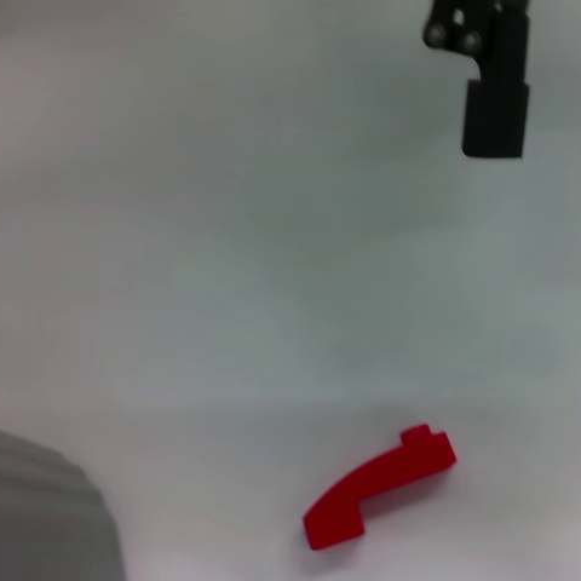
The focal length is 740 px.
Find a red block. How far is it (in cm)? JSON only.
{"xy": [373, 490], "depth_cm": 20.7}
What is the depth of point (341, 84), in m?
0.258
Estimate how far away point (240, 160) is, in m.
0.252
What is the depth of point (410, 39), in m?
0.260
